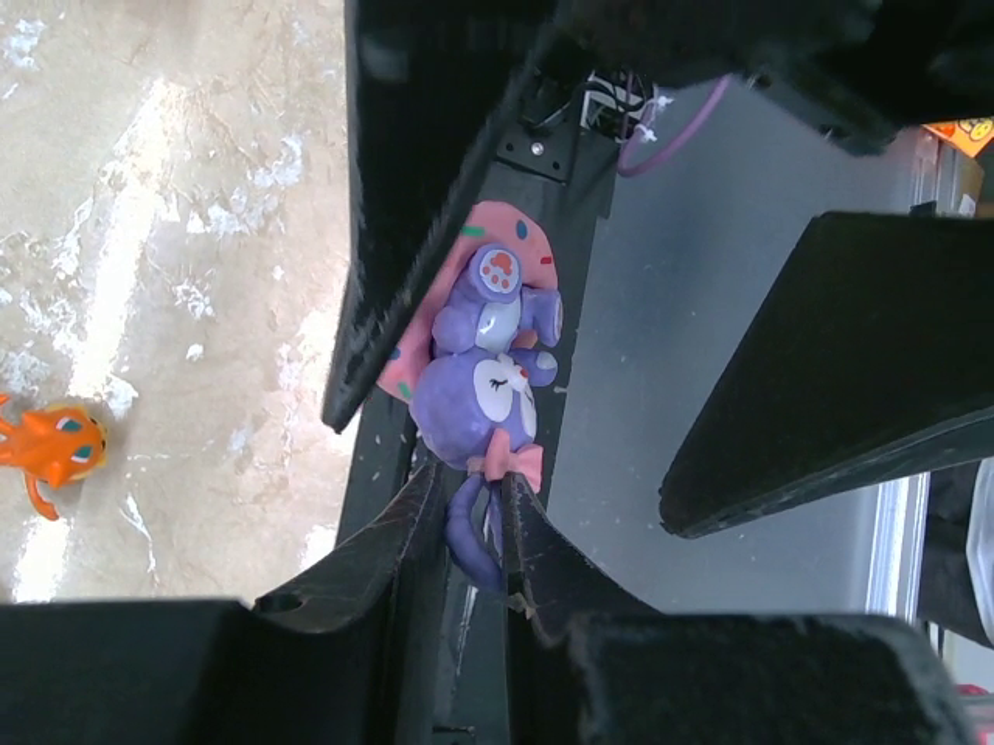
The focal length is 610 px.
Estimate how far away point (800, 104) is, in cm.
10.9
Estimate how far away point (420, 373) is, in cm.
15.3
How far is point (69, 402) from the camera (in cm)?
34.0
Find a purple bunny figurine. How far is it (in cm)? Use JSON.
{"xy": [488, 309], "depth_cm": 15.0}
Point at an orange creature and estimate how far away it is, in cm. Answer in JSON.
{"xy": [56, 446], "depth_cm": 28.8}
